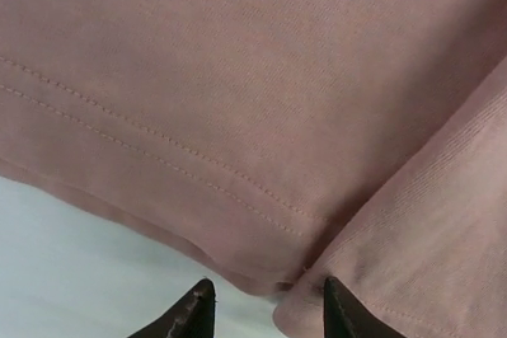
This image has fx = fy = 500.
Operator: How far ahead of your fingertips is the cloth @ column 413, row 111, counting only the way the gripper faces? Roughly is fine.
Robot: 3 cm
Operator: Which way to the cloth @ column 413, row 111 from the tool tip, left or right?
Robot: right
